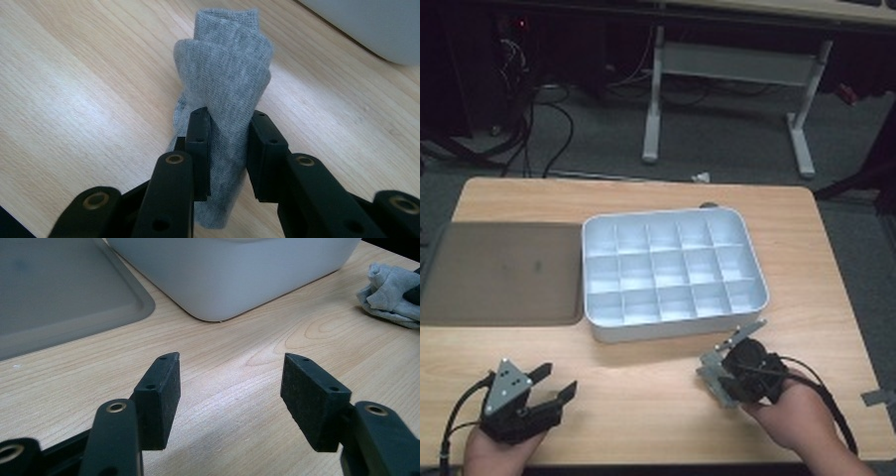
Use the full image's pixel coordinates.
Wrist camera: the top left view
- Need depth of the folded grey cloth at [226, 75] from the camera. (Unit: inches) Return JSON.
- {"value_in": 3.0}
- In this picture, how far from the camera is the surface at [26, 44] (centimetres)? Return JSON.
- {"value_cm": 12.9}
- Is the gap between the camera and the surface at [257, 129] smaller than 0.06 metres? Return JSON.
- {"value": false}
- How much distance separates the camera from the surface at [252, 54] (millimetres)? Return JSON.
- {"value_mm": 77}
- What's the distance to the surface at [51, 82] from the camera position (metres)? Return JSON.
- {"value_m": 0.129}
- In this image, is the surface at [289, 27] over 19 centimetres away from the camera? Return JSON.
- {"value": false}
